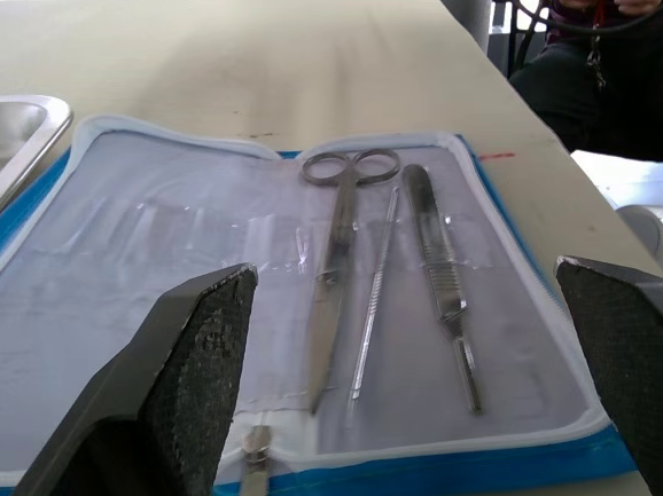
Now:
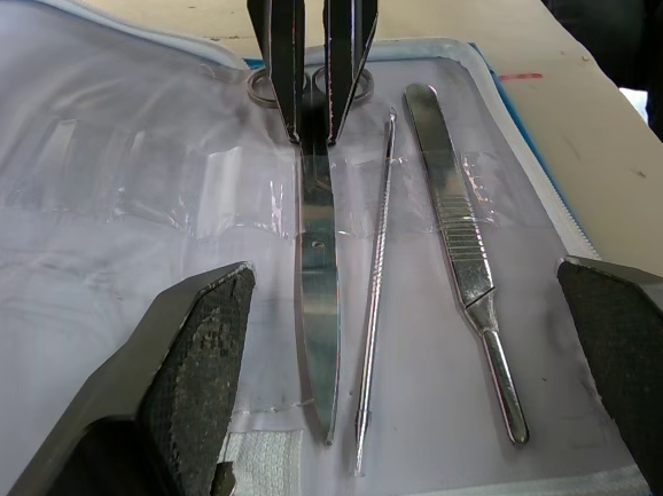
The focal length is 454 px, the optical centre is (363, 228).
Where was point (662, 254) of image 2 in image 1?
hidden
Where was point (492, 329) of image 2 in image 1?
[462, 337]
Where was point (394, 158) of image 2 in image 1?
[393, 219]
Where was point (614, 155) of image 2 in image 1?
[568, 212]
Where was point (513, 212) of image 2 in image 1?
[483, 257]
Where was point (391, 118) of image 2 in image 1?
[393, 190]
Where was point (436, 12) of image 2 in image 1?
[432, 110]
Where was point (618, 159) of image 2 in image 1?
[572, 216]
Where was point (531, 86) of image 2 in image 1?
[505, 164]
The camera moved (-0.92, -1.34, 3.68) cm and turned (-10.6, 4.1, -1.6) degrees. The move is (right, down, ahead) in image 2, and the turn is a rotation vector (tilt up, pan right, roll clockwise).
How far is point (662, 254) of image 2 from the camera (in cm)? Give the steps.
Match in image 1: hidden, so can't triangulate
Depth by eye ≈ 10.8 cm
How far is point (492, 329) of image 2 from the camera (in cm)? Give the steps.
Match in image 1: (462, 337)
Lens distortion: small
With the camera's turn undone = (462, 337) rotated by (10.6, -4.1, 1.6) degrees = (424, 252)
Shift in y = 252 - 329 = -77 px
Pixels from centre = 252 - 228 = 24 px
Depth = (focal length * move down - pixels from centre * move ahead) / shift = (454 * (-1.34) - 24 * 3.68) / (-77) = (-608.36 - 88.32) / (-77) = -696.68 / (-77) = 9.0 cm
